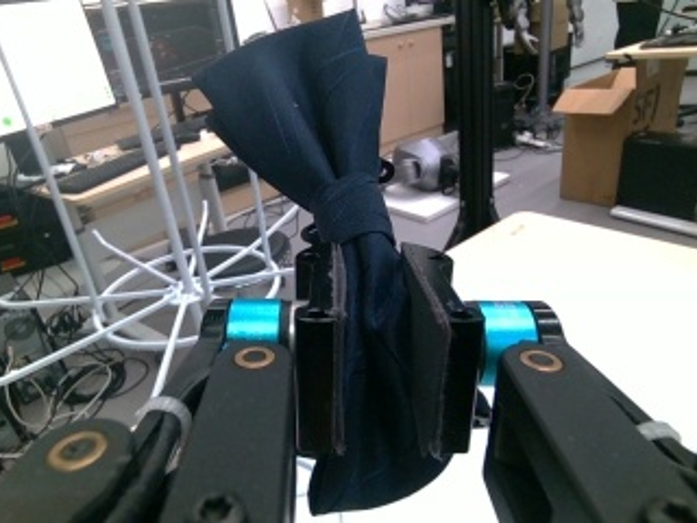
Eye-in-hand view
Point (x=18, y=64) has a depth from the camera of 4 feet.
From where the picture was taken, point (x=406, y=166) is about 8 feet away.
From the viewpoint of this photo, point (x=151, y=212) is 6 feet away.
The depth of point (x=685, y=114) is 11 feet.
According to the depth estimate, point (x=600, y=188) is 7 feet from the camera.
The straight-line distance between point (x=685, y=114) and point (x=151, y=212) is 11 feet.
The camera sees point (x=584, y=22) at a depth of 12 feet.
